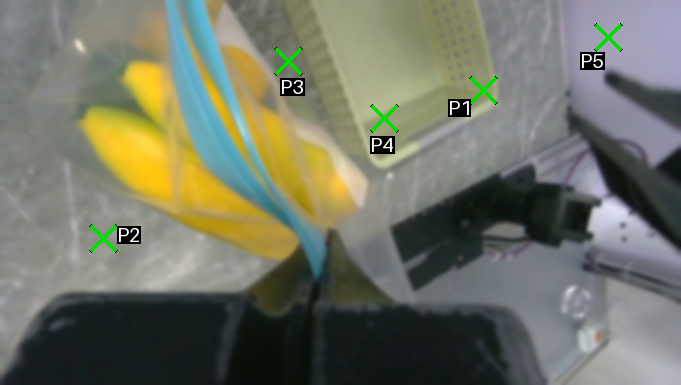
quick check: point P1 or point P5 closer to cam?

Point P1

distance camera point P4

467mm

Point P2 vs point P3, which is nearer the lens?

Point P2

